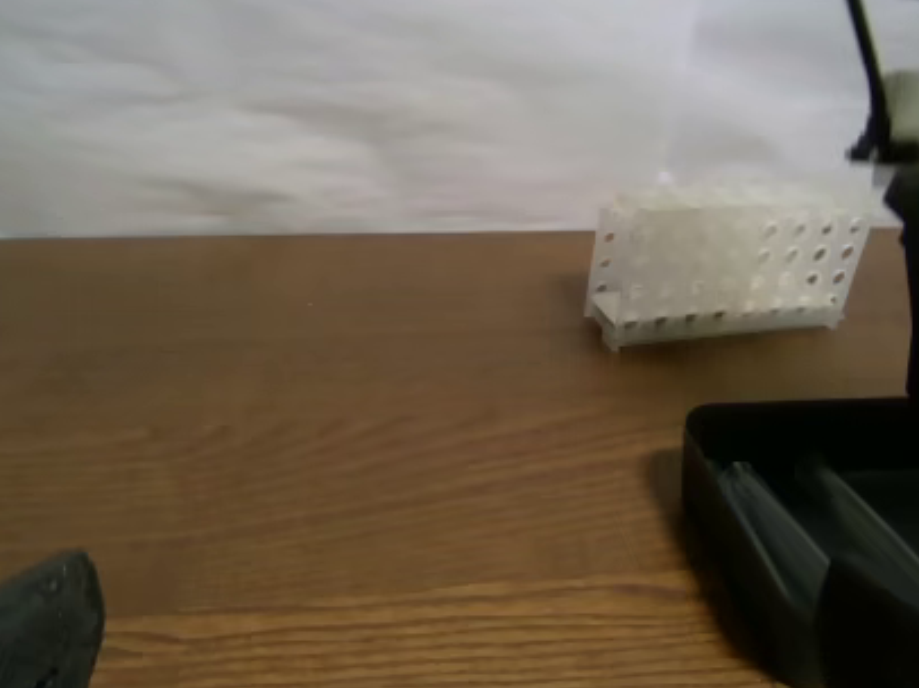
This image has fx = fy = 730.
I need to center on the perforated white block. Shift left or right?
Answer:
Right.
